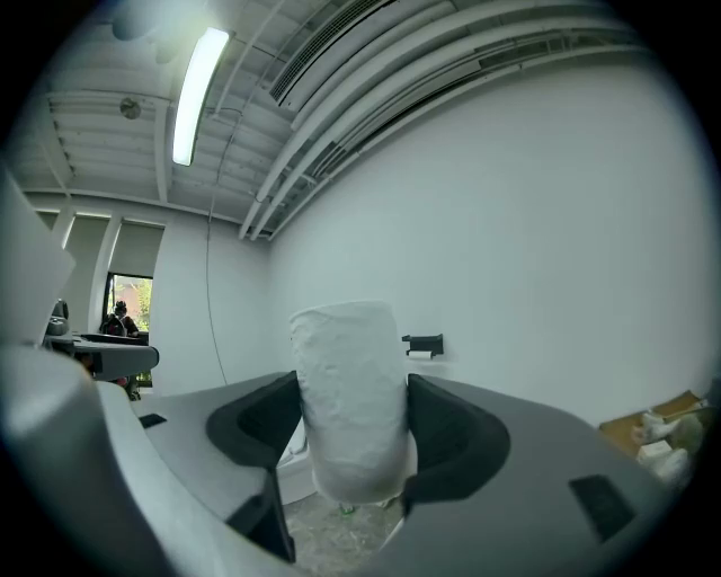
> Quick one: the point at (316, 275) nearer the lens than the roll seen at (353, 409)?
no
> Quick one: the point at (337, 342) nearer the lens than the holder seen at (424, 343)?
yes
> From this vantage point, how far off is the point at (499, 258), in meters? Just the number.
0.597
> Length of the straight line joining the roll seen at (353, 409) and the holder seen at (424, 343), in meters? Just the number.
0.757
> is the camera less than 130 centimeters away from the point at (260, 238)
no
